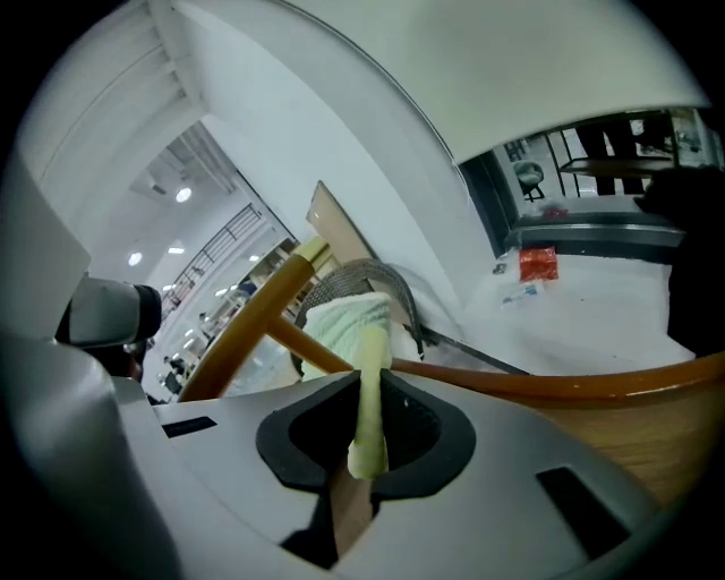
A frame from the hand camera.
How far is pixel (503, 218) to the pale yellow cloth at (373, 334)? 67.0cm.
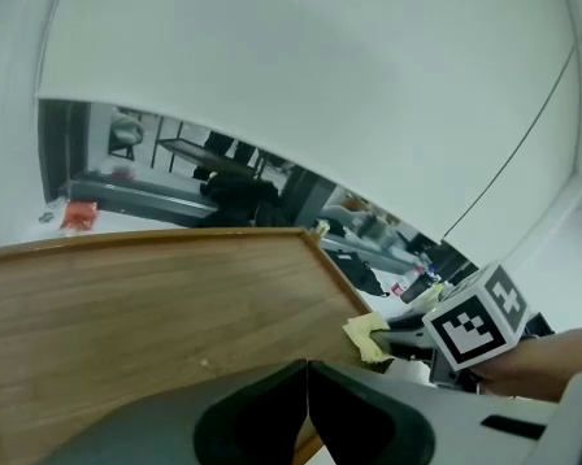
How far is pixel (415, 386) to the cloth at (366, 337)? 21.9cm.
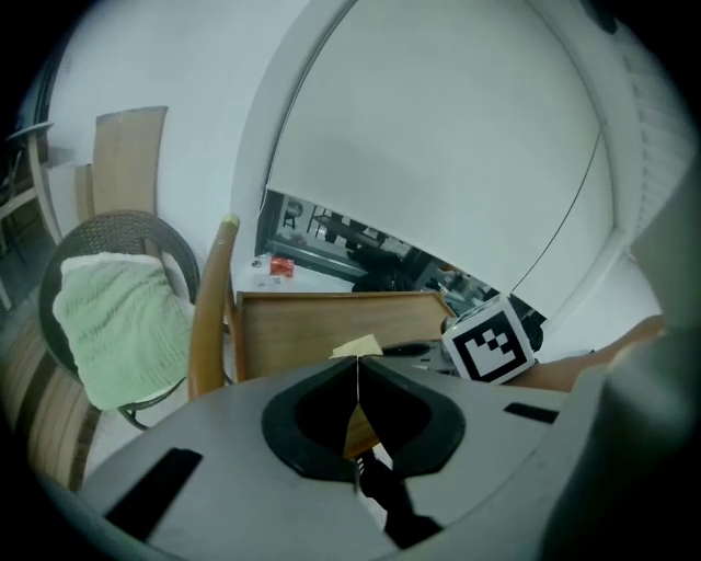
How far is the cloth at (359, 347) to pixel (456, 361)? 12.7cm.
